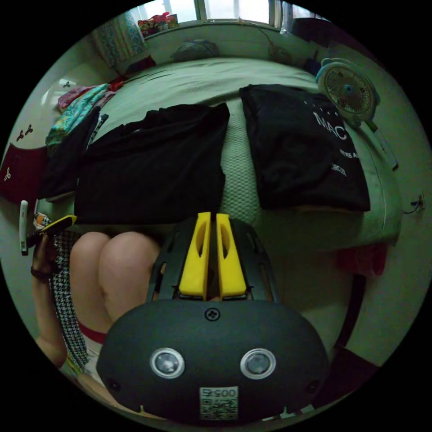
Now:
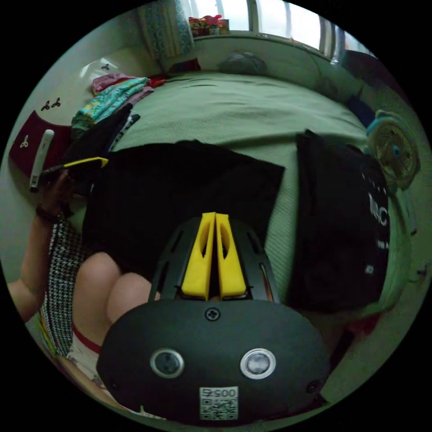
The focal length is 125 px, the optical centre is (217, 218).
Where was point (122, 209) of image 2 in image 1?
[106, 182]
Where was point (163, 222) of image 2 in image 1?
[140, 174]
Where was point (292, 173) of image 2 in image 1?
[240, 115]
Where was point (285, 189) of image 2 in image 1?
[235, 126]
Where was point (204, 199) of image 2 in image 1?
[169, 148]
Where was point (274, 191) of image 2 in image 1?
[224, 128]
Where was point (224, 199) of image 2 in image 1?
[185, 143]
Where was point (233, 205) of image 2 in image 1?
[192, 145]
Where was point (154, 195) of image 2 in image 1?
[131, 160]
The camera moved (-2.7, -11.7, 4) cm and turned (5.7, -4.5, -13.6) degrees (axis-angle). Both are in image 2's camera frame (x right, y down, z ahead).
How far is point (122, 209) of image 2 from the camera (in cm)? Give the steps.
In image 1: (106, 182)
Lens distortion: too large to triangulate
Estimated depth ≈ 25.1 cm
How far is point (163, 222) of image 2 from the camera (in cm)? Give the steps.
In image 1: (140, 174)
Lens distortion: too large to triangulate
Estimated depth ≈ 22.7 cm
